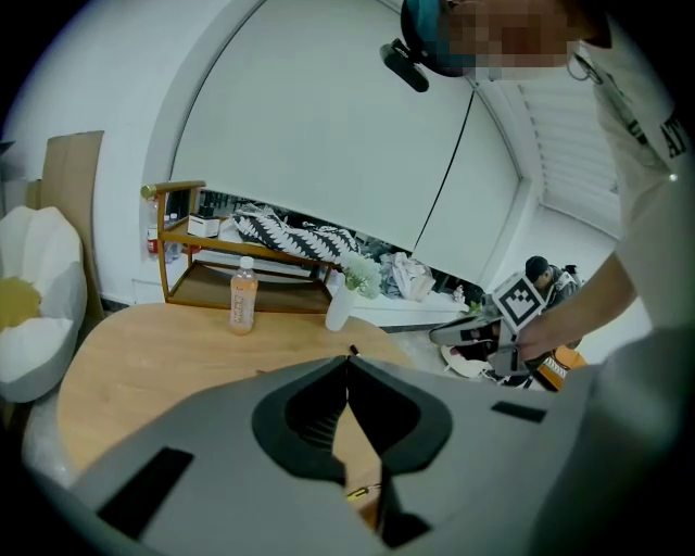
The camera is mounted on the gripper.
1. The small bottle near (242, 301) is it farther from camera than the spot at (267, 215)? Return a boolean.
false
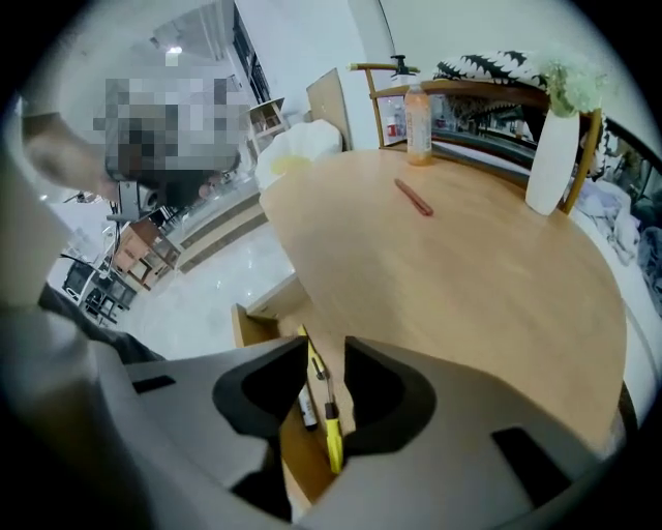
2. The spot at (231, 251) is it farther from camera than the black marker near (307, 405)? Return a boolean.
true
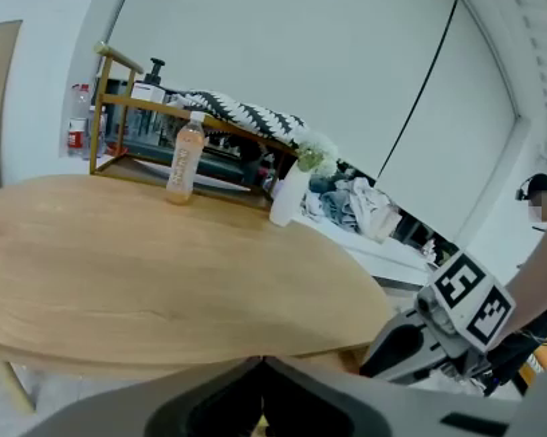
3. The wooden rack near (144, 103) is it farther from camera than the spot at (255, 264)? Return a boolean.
true
